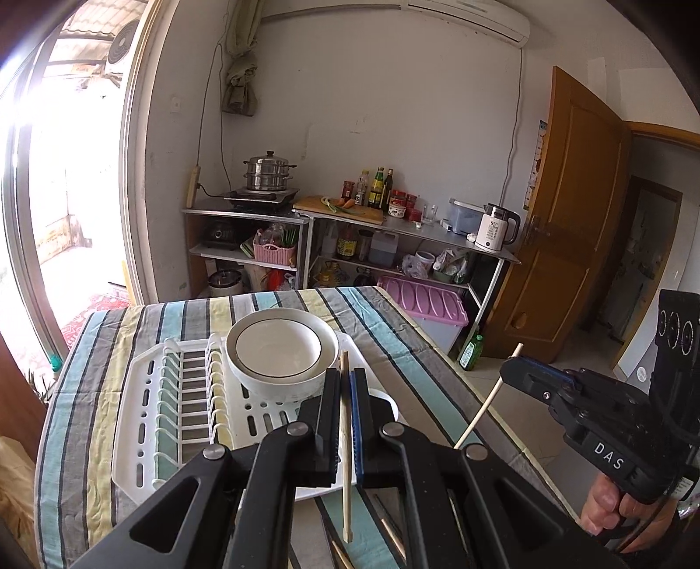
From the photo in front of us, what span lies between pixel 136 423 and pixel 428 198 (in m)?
1.718

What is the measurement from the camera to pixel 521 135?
1.207m

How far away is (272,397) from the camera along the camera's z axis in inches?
12.37

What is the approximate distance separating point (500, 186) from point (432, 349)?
1.503m

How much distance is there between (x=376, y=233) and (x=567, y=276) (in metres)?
1.304

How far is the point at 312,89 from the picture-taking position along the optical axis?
1.256 m

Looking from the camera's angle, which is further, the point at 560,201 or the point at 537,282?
the point at 537,282

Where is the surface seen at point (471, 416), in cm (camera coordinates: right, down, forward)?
(20.6, 18.2, 38.4)

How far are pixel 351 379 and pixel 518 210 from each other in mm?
1937

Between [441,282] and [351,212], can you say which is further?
[441,282]

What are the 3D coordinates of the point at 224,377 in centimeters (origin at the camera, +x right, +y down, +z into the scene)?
(-18.2, 10.6, 36.0)

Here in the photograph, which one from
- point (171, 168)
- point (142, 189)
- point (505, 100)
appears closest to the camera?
point (142, 189)

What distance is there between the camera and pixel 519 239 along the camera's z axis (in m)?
1.276

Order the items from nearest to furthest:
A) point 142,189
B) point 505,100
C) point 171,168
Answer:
1. point 142,189
2. point 171,168
3. point 505,100

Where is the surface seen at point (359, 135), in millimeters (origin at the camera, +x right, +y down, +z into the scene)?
(76, -1038, 1401)

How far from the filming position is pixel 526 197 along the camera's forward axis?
1.417 m

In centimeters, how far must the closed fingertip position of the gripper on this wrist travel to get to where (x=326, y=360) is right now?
22.0

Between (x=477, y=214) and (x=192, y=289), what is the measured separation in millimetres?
1782

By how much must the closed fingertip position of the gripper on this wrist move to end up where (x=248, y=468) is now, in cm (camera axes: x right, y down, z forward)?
(-2.9, 1.3, -6.5)

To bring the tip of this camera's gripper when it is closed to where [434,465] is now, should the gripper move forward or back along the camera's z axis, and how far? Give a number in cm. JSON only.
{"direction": "back", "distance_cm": 6.8}

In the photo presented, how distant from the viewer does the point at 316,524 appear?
0.725 feet

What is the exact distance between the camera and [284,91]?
126.2 cm

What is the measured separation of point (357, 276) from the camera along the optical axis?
1.762 meters

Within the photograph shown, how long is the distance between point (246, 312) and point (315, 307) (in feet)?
0.489

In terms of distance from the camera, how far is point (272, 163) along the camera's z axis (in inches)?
49.17

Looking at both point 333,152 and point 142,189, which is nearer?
point 142,189

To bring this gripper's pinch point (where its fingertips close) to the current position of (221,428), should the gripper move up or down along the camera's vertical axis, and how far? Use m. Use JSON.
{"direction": "down", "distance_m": 0.120}
